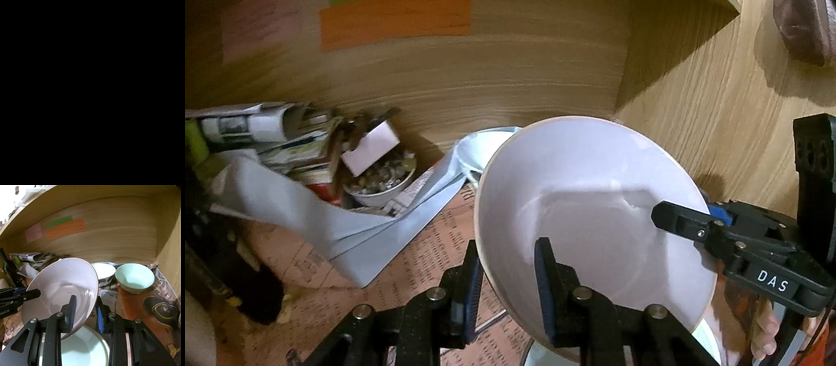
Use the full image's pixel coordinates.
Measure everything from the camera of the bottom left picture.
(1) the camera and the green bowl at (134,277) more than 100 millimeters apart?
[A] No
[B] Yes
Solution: [B] Yes
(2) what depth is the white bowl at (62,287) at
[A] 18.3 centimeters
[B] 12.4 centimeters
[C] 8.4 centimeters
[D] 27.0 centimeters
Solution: [A] 18.3 centimeters
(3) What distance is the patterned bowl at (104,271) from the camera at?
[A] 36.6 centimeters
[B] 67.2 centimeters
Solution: [A] 36.6 centimeters
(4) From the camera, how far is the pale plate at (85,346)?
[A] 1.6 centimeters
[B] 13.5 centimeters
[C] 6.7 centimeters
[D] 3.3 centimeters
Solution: [B] 13.5 centimeters
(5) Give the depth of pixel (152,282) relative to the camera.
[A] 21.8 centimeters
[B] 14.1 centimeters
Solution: [A] 21.8 centimeters
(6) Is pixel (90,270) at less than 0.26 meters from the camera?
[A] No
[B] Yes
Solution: [B] Yes
